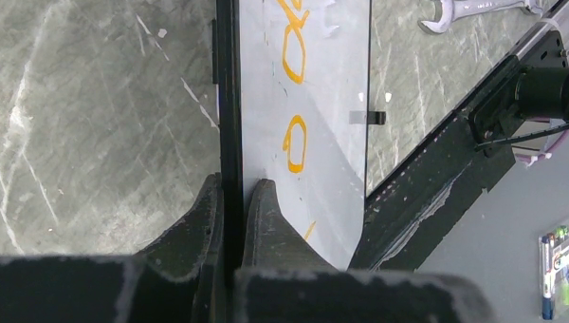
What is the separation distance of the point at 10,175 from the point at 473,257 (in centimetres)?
53.4

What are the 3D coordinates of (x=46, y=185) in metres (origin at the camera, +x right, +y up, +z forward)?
(-0.173, -0.018, 0.288)

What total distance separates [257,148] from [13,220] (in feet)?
0.775

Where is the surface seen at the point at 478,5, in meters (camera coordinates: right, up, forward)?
(0.226, 0.183, 0.479)

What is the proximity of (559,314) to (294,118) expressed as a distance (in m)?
0.723

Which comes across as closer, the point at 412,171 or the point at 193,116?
the point at 193,116

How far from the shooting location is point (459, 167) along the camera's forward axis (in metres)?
0.511

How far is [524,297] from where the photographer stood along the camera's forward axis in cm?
64.1

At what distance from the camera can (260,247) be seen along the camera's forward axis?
0.283 feet

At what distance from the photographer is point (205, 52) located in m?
0.331

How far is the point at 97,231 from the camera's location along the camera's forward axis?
312 millimetres

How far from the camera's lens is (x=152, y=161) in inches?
12.75

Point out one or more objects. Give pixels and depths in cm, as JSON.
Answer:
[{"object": "counter", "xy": [31, 80], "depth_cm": 27.1}, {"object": "wrench", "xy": [482, 2], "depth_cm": 48.3}]

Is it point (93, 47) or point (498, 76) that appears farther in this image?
point (498, 76)

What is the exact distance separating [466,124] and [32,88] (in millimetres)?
458

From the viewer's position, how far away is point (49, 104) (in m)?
0.280

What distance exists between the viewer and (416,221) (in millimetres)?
489

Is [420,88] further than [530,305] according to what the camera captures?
No
